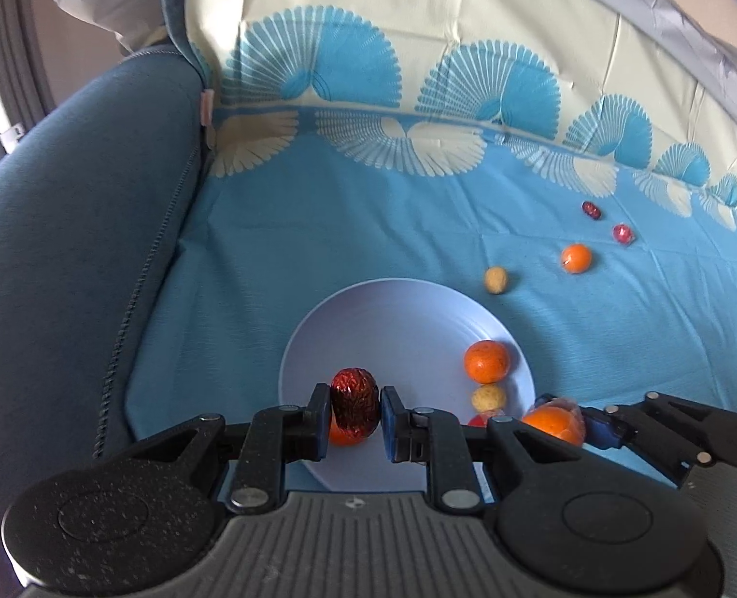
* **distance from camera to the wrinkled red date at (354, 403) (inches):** 5.1
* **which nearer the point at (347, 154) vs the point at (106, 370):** point at (106, 370)
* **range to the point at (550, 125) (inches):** 20.9
